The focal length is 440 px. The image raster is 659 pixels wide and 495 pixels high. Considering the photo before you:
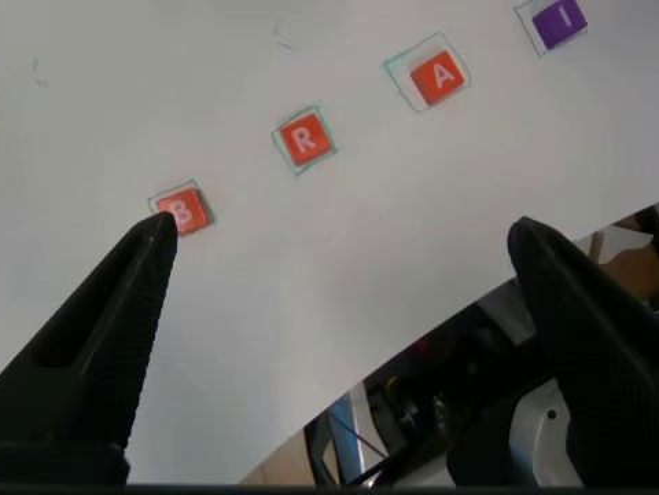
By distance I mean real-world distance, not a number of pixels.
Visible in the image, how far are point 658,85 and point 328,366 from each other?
0.37 metres

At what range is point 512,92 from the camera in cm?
37.6

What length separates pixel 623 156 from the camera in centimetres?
39.4

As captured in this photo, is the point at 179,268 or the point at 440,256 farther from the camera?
the point at 440,256

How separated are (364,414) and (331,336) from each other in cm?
55.5

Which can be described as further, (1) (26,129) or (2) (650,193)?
(2) (650,193)

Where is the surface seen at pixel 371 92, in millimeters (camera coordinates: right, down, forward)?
(33, -124, 357)

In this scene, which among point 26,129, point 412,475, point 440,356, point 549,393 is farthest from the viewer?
point 440,356

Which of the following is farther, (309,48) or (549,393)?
(549,393)

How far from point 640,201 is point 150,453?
1.514 feet

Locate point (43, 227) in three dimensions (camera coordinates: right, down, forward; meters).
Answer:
(-0.217, -0.015, 0.322)

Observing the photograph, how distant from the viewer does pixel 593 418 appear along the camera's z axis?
91mm

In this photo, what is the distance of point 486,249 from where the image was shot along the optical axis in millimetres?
378

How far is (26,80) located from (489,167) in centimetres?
36.8

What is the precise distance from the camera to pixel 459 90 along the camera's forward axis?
1.210ft

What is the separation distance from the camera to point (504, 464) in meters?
0.38

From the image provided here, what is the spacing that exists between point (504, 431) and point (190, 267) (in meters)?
0.29

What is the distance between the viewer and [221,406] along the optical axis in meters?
0.35

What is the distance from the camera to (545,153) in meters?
0.38

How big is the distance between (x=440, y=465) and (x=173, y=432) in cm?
21.3

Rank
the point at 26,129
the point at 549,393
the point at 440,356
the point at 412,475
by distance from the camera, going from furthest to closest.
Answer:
the point at 440,356 > the point at 549,393 > the point at 412,475 > the point at 26,129

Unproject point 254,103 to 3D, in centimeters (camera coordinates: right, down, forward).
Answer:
(-5.9, -11.2, 34.3)

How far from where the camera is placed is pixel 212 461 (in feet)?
1.14
